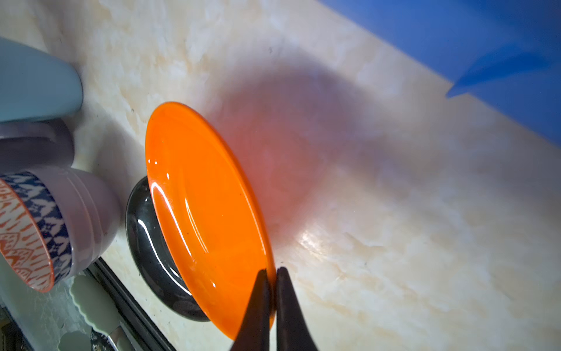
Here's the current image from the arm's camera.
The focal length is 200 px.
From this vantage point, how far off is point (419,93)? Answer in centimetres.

I'd estimate 11.7 centimetres.

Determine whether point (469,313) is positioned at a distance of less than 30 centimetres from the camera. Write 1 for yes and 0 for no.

1

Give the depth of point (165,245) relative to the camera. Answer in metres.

Roughly 0.206 metres from the viewpoint.

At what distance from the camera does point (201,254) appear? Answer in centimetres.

Roughly 16.9 centimetres from the viewpoint.

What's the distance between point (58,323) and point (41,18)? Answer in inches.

Around 20.4 inches, point to point.

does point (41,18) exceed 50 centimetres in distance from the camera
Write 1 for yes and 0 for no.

0

